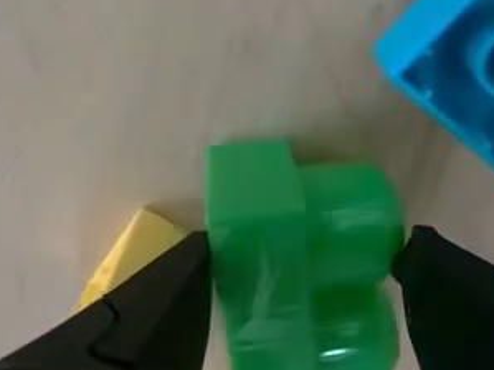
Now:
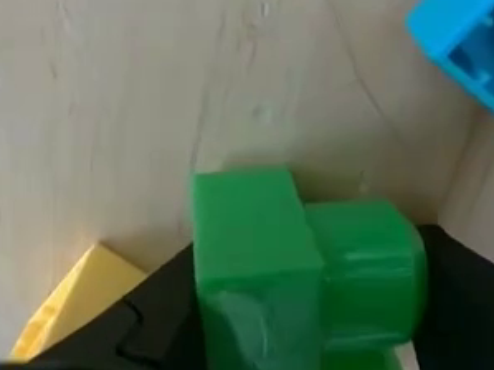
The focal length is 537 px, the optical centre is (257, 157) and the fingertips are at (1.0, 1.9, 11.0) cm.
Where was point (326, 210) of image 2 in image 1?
[317, 171]
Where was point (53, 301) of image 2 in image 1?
[109, 262]
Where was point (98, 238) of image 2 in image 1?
[143, 204]
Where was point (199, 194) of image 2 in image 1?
[211, 162]
